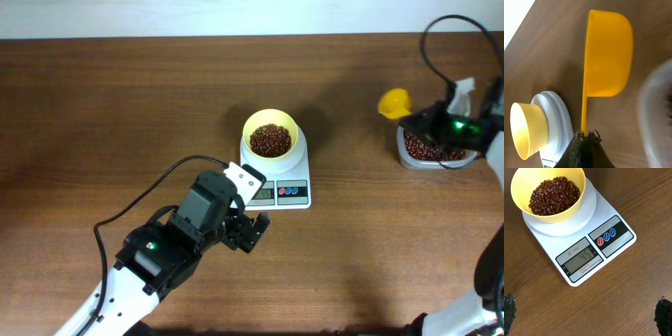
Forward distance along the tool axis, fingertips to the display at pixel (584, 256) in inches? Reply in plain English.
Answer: Close to 6.7in.
